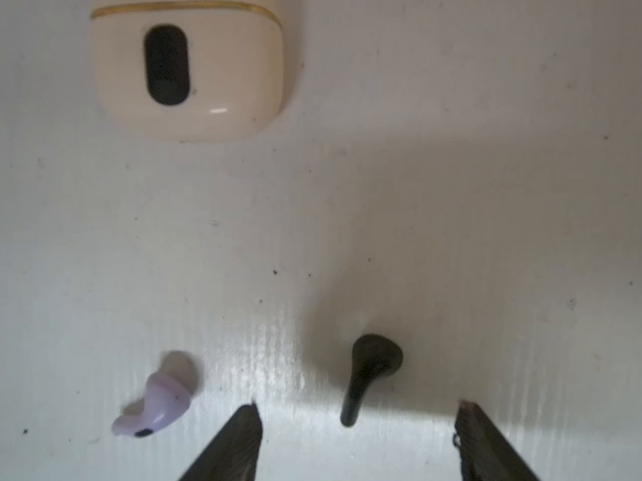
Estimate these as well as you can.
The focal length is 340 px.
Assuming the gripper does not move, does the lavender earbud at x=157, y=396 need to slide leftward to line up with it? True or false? false
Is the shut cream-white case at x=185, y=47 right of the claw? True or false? false
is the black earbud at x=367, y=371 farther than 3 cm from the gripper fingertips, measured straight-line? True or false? false
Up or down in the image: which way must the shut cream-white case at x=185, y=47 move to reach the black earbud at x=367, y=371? down
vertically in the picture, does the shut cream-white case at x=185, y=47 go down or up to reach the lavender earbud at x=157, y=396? down
